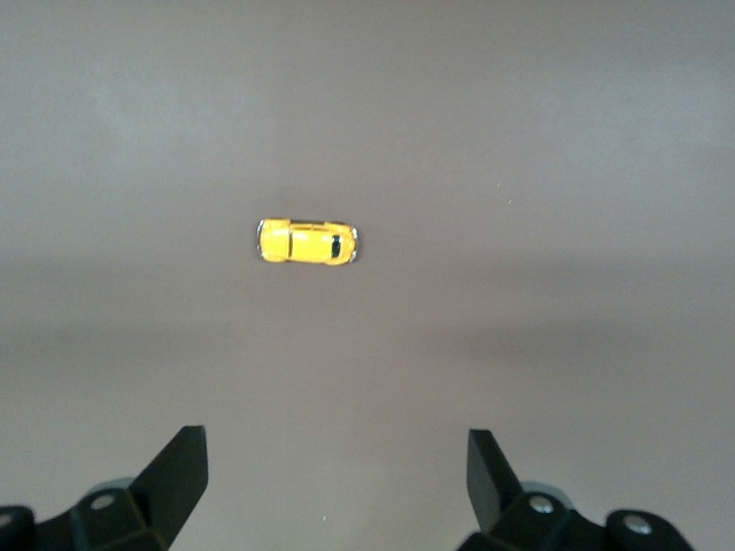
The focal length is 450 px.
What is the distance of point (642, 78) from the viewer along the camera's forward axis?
0.471m

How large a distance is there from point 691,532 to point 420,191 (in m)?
0.590

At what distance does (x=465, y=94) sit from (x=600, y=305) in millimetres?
292

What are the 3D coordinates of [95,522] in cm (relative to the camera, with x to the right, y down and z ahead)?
(-6.1, 5.5, 9.8)

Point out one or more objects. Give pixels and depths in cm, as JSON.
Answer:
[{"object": "car", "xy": [304, 241], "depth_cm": 47.6}]

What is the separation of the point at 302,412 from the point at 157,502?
457 mm

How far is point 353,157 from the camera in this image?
0.490 meters

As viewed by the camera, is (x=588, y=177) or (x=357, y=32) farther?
(x=588, y=177)

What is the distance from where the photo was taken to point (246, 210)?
50.2cm

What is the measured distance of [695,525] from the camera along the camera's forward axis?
595 millimetres

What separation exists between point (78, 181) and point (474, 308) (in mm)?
474

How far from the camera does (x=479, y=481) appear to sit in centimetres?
13.1

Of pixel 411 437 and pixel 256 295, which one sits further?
pixel 411 437

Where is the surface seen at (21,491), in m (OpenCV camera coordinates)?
(-0.461, 0.284, 0.583)

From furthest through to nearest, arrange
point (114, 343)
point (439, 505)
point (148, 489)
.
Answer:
point (439, 505), point (114, 343), point (148, 489)

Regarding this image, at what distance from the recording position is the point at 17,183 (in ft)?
1.619

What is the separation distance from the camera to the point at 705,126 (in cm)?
48.2

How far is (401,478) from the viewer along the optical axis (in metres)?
0.578
